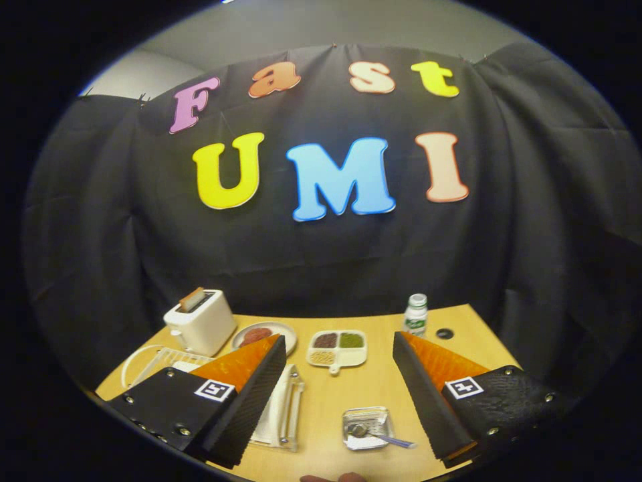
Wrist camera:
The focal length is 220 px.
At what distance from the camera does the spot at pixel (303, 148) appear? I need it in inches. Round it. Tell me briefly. The depth of the spot at pixel (303, 148) is 28 in.
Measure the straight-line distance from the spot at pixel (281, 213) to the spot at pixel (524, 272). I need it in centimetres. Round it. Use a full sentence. Measured point to point, the spot at pixel (281, 213) and the spot at pixel (524, 272) are 97 cm apart.
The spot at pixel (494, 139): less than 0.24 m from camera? no
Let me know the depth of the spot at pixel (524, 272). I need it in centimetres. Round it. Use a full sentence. The distance from the camera to the spot at pixel (524, 272) is 56 cm.
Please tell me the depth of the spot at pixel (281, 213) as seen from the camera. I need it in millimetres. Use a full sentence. Along the camera's viewing axis, the spot at pixel (281, 213) is 752 mm out.
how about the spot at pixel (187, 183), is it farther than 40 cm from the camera yes
